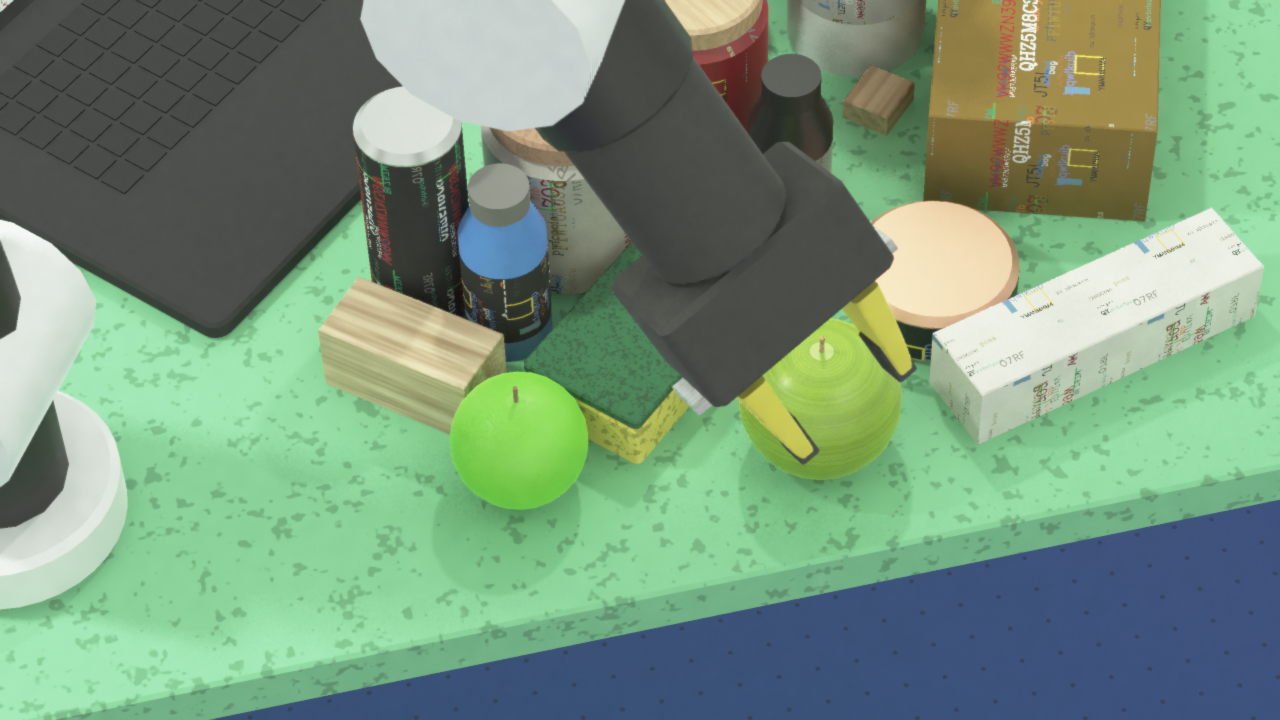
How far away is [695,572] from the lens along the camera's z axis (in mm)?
1674

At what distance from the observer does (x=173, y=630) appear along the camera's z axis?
165.8 cm

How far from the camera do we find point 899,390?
1682mm

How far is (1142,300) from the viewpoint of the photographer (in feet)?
5.652

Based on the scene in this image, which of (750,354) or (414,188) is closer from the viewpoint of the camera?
(750,354)

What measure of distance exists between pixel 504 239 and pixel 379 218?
6.5cm

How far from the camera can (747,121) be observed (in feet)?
5.889

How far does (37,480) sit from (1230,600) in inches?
52.94

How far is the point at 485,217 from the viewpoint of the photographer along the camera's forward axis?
1.685 metres

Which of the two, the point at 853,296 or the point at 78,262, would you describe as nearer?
the point at 853,296

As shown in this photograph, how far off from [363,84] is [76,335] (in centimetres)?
31.1

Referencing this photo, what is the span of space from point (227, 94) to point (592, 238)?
244 mm

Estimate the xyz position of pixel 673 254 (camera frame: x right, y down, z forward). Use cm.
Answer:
(1.3, -4.1, 134.1)

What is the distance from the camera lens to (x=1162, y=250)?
1.743 metres

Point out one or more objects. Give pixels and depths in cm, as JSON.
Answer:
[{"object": "box", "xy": [1094, 325], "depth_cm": 171.3}]

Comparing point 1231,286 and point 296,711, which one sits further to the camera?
point 296,711

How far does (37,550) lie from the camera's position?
1646mm

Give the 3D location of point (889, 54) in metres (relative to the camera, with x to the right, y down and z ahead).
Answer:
(0.135, -0.165, 1.871)
